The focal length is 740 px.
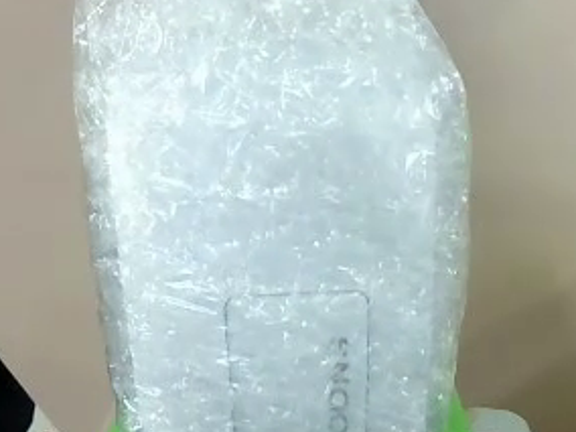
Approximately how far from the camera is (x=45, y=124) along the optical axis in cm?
44.9

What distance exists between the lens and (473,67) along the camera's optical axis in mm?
424

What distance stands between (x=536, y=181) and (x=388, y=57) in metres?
0.380

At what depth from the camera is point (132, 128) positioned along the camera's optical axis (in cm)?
9.4

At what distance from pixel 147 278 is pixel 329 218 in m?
0.027

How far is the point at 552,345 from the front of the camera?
48.2 centimetres

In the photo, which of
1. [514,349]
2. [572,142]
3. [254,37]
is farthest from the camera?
[514,349]

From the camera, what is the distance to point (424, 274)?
103 millimetres

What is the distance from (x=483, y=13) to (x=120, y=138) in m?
0.363

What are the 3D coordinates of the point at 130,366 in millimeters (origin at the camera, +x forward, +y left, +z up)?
(106, 23, -23)

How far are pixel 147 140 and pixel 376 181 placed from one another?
0.101ft

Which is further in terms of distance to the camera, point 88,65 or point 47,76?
point 47,76

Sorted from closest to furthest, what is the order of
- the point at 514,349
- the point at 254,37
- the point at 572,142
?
the point at 254,37
the point at 572,142
the point at 514,349

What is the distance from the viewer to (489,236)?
0.459m

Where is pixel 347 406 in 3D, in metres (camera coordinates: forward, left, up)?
(0.109, -0.009, -0.029)

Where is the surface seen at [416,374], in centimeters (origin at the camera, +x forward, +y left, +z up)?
(10.9, -2.0, -2.4)

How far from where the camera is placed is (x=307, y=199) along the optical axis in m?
0.098

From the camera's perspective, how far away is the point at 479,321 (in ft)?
1.570

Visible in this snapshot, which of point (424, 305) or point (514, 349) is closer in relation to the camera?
point (424, 305)

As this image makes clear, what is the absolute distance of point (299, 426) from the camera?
110 millimetres

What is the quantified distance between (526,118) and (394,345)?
0.359 m

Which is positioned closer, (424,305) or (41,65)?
(424,305)

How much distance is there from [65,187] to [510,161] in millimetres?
283
